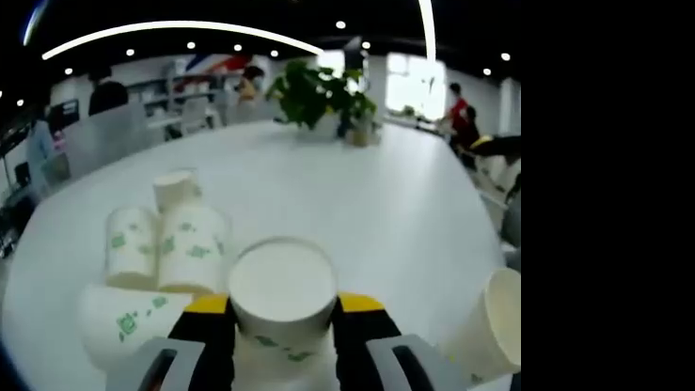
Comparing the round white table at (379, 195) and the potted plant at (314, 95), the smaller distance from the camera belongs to the round white table.
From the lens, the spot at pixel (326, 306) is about 7 cm away.
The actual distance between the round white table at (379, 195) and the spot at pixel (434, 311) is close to 24 cm.
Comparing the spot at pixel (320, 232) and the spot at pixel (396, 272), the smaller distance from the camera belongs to the spot at pixel (396, 272).
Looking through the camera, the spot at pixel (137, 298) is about 10 cm away.
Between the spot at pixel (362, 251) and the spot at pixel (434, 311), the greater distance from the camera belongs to the spot at pixel (362, 251).
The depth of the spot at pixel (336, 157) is 52 cm.
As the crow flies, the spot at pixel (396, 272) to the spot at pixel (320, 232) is 11 cm.
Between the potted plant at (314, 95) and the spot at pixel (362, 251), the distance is 53 cm.
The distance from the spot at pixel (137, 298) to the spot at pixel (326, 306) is 11 cm.
